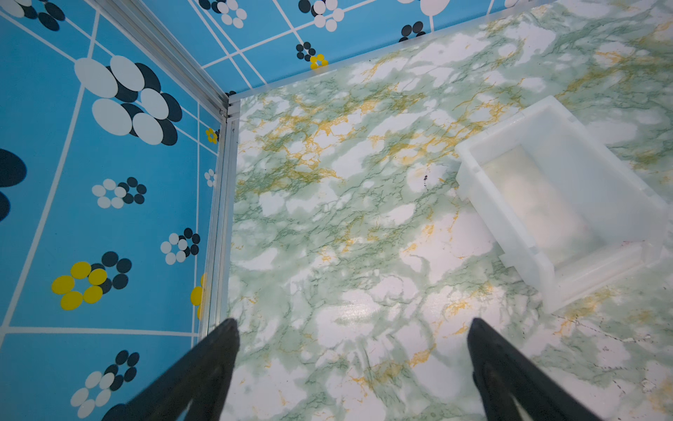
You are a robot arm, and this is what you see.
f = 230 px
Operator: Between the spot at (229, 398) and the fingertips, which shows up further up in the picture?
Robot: the fingertips
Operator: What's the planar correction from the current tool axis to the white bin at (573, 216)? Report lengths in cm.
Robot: 28 right, then 6 down
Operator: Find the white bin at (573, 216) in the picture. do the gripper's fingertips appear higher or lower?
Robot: lower
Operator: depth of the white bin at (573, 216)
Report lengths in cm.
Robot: 29
